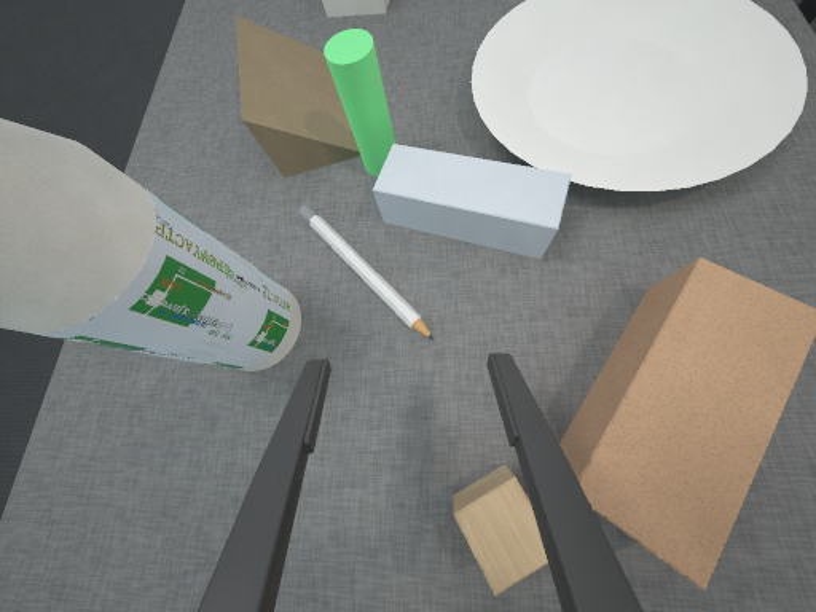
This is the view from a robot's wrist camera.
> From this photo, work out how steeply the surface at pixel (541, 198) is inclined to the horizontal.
approx. 0 deg
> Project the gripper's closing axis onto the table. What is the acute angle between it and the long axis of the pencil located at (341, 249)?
approx. 49 deg
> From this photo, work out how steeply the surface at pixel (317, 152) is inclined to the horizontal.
approx. 90 deg
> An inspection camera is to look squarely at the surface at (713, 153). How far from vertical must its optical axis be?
approx. 24 deg
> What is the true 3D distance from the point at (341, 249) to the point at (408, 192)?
approx. 6.0 centimeters
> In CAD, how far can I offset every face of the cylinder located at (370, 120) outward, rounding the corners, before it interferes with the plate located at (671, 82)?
approx. 6.1 centimeters
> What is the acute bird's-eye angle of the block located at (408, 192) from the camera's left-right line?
approx. 20 deg
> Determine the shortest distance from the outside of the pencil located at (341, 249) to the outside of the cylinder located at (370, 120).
approx. 5.1 centimeters
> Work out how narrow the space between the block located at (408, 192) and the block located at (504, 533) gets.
approx. 12.2 centimeters
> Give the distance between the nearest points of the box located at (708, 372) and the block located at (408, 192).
approx. 6.0 centimeters
